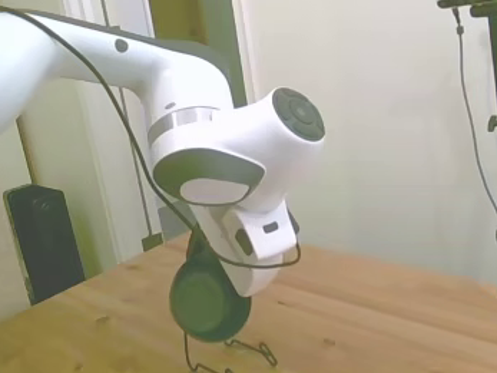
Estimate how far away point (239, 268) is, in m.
0.70
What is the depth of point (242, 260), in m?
0.69
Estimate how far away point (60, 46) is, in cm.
50.4
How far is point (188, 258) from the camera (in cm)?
80.2
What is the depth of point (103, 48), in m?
0.55
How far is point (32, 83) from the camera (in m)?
0.46
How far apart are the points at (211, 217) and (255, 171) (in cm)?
17.7
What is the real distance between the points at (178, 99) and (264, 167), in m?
0.11
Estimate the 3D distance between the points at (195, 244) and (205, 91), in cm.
27.8
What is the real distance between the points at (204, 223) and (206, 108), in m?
0.22
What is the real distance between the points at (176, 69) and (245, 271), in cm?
25.9
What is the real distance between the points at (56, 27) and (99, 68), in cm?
6.4
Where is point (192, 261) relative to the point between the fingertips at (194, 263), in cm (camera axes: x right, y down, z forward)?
0.2, -0.6, -2.2
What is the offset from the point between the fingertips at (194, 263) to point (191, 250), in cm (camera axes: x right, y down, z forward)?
0.0, -2.3, -2.5
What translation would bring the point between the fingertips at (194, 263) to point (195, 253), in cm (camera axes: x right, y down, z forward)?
0.7, -2.0, -3.2
